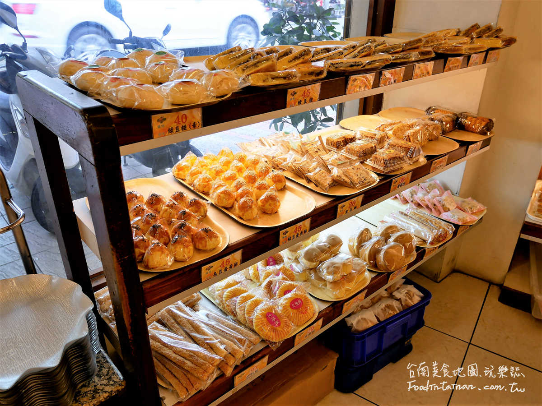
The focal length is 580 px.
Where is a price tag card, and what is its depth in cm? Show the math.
Position in the image: (175, 122)
Opposite edges: (152, 127), (201, 116)
Size in the image = √((201 - 152)² + (127 - 116)²) = 50 px
Physical size ≈ 9.1 cm
Depth = focal length × physical size / size in the image = 580 × 9.1 / 50 = 105.6 cm
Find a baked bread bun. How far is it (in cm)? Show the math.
Position in the image: (136, 97)
Opposite edges: (106, 93), (163, 100)
Size in the image = √((163 - 106)² + (100 - 93)²) = 57 px
Physical size ≈ 10.0 cm
Depth = focal length × physical size / size in the image = 580 × 10.0 / 57 = 101.8 cm
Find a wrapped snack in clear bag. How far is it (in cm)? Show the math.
Position in the image: (184, 92)
Opposite edges: (156, 89), (208, 94)
Size in the image = √((208 - 156)² + (94 - 89)²) = 52 px
Physical size ≈ 9.6 cm
Depth = focal length × physical size / size in the image = 580 × 9.6 / 52 = 107.1 cm
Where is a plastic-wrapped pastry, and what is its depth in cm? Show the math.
Position in the image: (474, 123)
Opposite edges: (457, 119), (492, 128)
Size in the image = √((492 - 457)² + (128 - 119)²) = 36 px
Physical size ≈ 12.1 cm
Depth = focal length × physical size / size in the image = 580 × 12.1 / 36 = 194.9 cm
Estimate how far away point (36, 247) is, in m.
1.53
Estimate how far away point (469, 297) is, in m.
2.27
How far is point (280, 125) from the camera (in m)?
2.04
